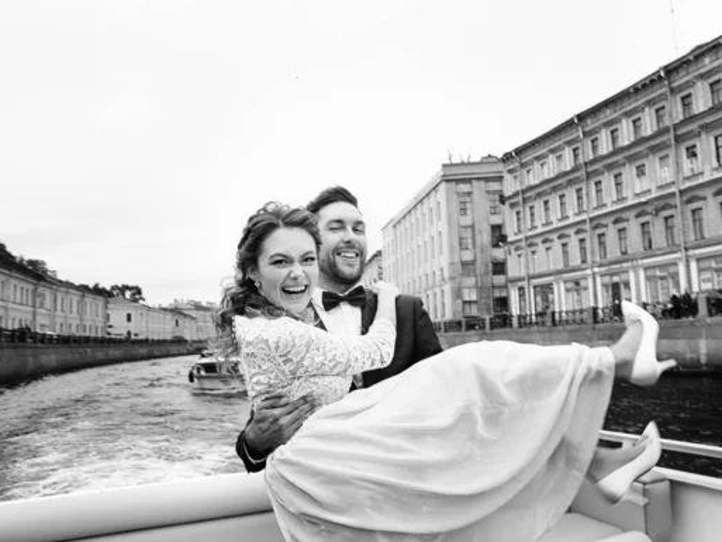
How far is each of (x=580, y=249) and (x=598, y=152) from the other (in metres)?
5.84

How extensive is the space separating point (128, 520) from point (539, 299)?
37373 mm

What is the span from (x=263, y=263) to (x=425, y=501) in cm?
101

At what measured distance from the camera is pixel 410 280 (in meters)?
41.9

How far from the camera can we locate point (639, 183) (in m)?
29.9

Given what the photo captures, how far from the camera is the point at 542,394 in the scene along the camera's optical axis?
153 centimetres

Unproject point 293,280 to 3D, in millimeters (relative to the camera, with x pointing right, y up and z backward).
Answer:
(-246, -36, -2034)

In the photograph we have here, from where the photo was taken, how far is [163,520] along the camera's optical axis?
1.96m

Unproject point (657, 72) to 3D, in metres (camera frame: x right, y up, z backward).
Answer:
(15.25, 10.19, -28.35)

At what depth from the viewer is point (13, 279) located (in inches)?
1821

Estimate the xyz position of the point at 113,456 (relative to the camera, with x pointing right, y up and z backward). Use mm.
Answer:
(-4731, -3550, -10720)

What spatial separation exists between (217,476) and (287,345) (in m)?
0.69

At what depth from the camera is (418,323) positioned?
2.38 meters

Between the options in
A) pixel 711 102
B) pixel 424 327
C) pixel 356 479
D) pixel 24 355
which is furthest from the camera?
pixel 24 355

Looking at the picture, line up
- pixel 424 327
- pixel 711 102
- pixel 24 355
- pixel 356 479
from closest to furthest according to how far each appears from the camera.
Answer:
pixel 356 479, pixel 424 327, pixel 711 102, pixel 24 355

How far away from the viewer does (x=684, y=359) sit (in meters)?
19.5

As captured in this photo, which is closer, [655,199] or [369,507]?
[369,507]

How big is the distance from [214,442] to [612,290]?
2644 centimetres

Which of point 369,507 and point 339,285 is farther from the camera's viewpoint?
point 339,285

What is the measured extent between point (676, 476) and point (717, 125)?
29.0 metres

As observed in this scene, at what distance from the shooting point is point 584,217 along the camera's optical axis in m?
33.1

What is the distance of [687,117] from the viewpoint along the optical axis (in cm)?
2701

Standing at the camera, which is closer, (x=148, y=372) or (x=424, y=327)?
(x=424, y=327)
